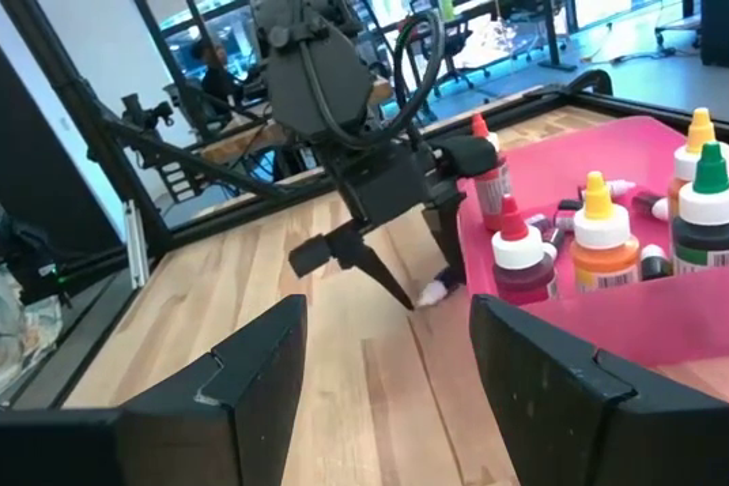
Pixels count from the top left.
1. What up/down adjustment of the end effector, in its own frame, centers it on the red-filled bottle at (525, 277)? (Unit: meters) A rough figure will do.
Move 0.06 m down.
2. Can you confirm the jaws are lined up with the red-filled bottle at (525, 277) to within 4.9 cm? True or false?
False.
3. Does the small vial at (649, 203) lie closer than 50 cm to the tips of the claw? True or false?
True.
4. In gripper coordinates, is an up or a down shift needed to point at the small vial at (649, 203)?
It's down in the gripper's frame.
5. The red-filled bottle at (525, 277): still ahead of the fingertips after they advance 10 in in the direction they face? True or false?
False.
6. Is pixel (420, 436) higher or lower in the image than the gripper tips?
In the image, pixel (420, 436) appears lower than the gripper tips.
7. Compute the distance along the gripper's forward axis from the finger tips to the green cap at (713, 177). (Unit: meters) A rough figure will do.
Approximately 0.14 m.
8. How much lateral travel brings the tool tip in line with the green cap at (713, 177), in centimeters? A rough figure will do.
Something like 18 cm right.
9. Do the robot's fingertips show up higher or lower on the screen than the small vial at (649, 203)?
The robot's fingertips are lower in the image.
